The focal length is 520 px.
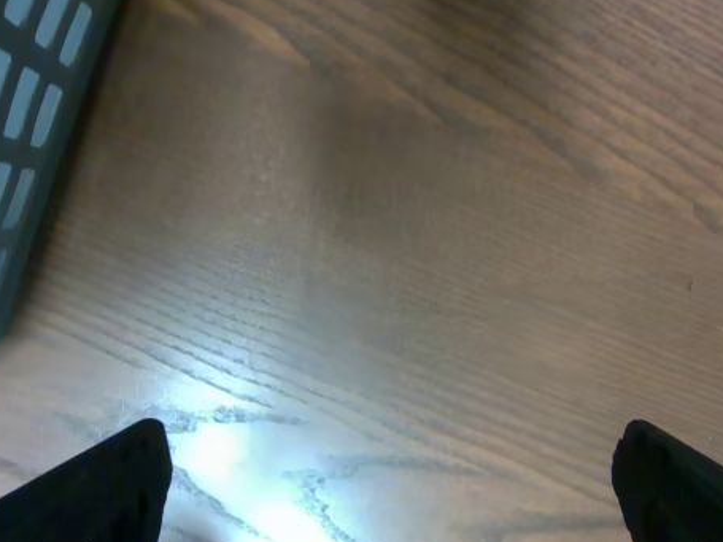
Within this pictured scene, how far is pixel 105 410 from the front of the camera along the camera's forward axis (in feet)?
0.924

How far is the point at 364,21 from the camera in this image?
0.280m

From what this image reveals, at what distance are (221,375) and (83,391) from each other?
0.072 m

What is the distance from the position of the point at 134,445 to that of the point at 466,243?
23.1 cm

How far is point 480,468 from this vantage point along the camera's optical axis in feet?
0.980

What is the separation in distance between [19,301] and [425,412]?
0.735 ft

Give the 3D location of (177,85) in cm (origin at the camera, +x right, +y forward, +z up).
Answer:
(-9.6, 27.5, 9.8)

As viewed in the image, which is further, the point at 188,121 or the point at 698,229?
the point at 698,229

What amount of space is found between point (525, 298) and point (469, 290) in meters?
0.034

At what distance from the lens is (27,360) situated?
277 mm

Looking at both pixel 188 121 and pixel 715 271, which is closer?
pixel 188 121

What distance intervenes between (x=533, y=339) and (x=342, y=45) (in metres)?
0.197

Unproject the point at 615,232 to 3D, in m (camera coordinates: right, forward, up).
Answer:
(0.151, 0.297, 0.023)

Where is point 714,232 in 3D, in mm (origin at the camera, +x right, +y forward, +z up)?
(216, 301, 23)

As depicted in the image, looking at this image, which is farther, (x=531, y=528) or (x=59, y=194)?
(x=531, y=528)

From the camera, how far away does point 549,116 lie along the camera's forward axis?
29.0 centimetres

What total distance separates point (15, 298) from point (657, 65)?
0.378 metres

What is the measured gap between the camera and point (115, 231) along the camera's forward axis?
0.908 ft

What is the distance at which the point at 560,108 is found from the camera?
11.43 inches

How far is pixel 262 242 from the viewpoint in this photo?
0.283m

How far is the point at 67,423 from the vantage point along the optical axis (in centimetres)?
28.1
